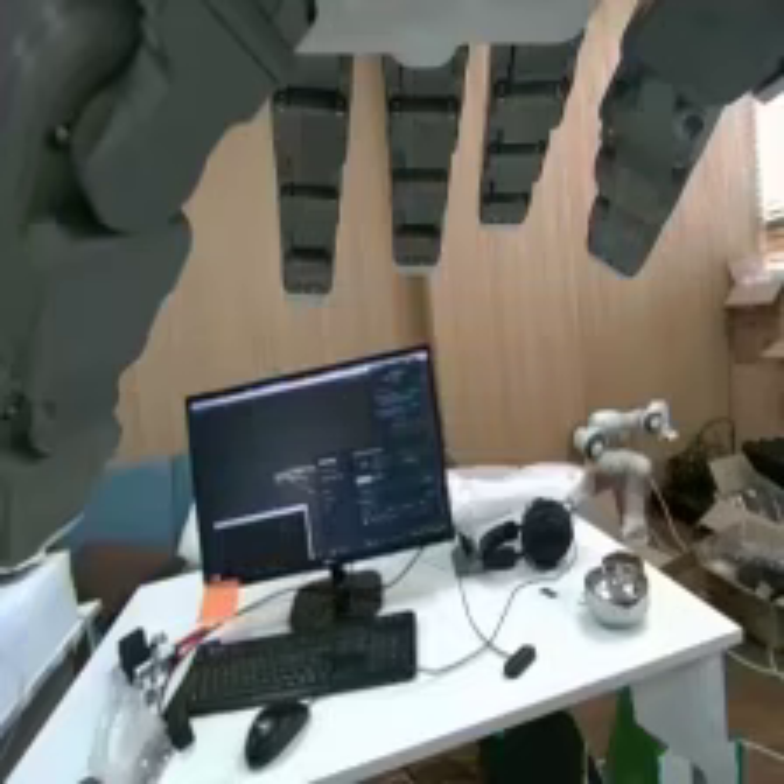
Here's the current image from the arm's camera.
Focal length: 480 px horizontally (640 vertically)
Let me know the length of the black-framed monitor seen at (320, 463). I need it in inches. 20.9
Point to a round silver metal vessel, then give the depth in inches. (617, 593), 32.9 inches
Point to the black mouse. (274, 733)
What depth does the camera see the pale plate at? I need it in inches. can't see any pale plate
